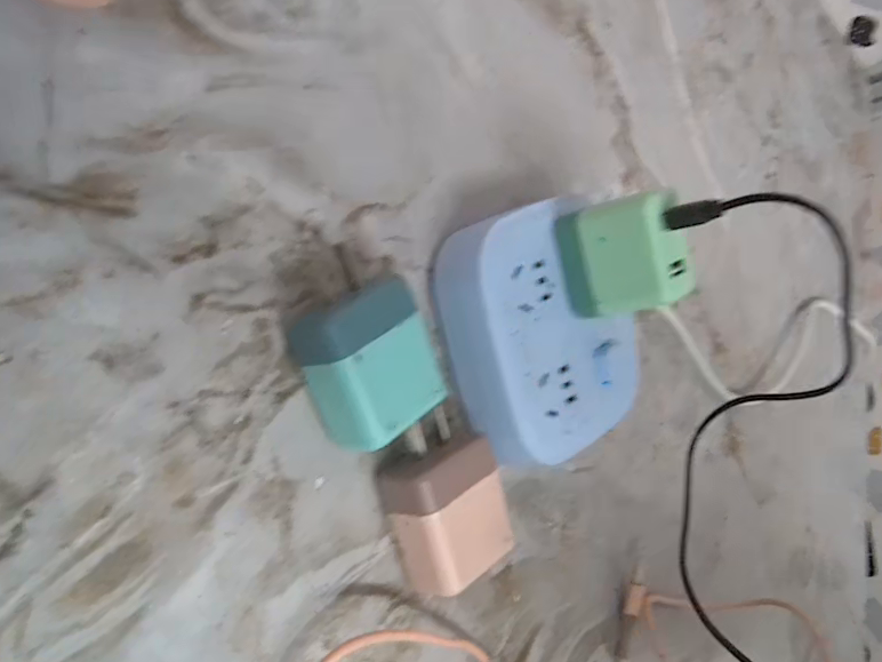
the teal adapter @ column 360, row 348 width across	44 millimeters
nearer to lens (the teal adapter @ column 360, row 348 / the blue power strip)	the teal adapter
